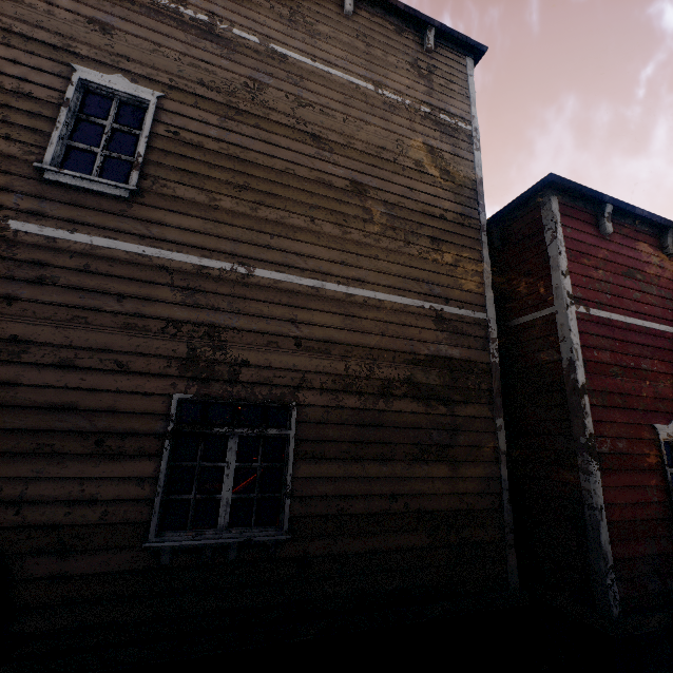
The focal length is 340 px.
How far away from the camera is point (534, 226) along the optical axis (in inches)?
230

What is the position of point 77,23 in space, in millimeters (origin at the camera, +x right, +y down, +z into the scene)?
(-3419, -4130, 4457)

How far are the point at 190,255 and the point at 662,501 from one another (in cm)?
733

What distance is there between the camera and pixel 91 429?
3.45 metres

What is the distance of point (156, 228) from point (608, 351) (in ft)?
22.0

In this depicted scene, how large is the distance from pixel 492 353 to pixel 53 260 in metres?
6.06

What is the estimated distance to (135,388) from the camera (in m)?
3.67

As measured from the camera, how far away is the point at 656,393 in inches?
211

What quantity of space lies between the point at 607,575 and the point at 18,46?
9655mm

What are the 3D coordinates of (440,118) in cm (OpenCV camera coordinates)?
(202, -423, 656)

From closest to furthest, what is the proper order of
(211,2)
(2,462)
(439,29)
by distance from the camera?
(2,462)
(211,2)
(439,29)

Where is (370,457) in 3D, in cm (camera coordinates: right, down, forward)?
(45, 158, 441)

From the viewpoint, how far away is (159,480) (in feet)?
11.5

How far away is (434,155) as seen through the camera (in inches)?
246

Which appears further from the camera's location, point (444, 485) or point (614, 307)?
point (614, 307)

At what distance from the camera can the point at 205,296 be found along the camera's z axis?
13.7 feet

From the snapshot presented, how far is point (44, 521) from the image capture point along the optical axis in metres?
3.16

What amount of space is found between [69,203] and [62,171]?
14.0 inches

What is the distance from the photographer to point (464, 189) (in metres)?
6.32

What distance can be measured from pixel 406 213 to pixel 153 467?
510 centimetres

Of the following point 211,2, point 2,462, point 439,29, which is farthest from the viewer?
point 439,29

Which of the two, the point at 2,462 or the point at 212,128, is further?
the point at 212,128

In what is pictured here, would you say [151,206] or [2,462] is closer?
[2,462]
